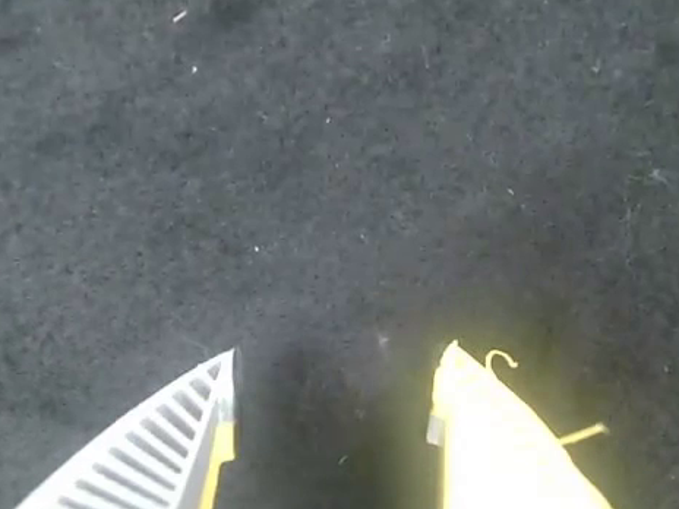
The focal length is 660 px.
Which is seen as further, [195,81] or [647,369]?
[647,369]

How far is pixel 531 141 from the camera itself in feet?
0.48

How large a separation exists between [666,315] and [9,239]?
0.14 metres

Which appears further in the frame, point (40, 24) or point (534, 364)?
point (534, 364)

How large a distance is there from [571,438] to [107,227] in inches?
4.40

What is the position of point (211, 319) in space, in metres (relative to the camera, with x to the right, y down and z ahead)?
(-0.027, 0.014, 0.139)

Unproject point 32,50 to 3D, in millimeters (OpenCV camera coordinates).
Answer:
(-59, -40, 128)

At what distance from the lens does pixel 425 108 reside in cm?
14.2

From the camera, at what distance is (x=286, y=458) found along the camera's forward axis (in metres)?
0.14

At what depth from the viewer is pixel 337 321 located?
14.3 cm

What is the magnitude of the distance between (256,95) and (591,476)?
0.371ft

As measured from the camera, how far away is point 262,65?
13.5 centimetres

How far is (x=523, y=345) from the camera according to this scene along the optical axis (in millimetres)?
149

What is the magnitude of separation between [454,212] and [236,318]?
0.171 ft

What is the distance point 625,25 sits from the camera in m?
0.15

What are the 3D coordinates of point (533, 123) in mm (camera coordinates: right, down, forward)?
(41, -28, 146)

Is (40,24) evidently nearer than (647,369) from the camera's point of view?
Yes

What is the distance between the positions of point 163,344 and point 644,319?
0.11 metres

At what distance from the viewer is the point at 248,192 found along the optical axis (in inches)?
5.39

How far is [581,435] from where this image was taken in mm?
153

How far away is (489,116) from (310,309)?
56mm
